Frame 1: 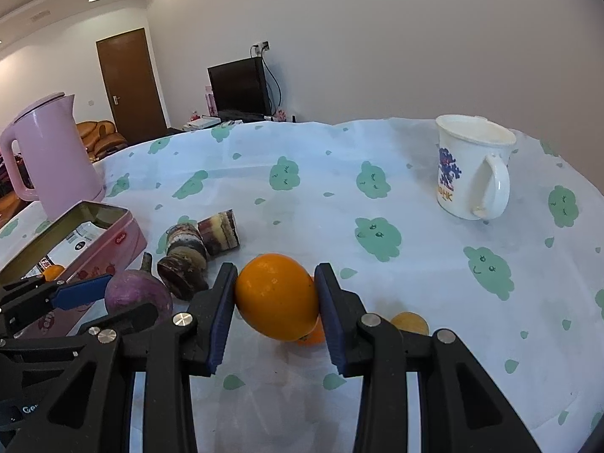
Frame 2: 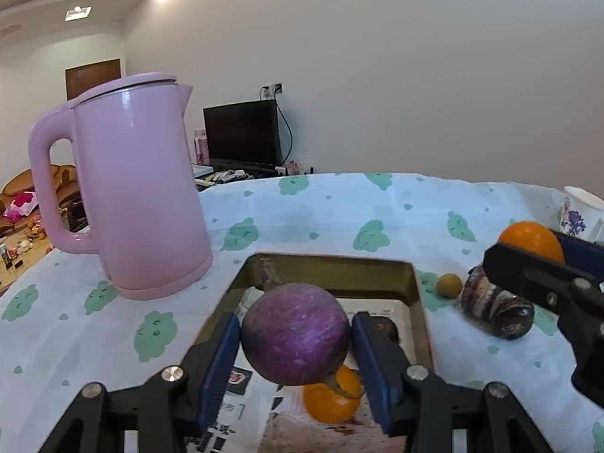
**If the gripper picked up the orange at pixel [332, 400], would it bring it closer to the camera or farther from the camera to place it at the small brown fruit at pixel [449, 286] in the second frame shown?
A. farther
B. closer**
A

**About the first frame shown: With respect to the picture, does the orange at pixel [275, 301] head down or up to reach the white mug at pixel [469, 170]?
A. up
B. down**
A

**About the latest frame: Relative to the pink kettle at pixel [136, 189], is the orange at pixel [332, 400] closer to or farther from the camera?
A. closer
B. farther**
A

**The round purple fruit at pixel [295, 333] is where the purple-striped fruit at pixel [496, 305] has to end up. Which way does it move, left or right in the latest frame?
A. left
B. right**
A

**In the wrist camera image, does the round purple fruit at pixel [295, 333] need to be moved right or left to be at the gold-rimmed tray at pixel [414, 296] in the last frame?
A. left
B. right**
B

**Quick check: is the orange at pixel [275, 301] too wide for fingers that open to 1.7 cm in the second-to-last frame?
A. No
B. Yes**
B

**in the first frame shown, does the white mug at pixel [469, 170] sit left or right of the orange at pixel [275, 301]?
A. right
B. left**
A

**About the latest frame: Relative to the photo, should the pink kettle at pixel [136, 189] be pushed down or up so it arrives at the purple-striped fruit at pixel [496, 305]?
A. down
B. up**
A

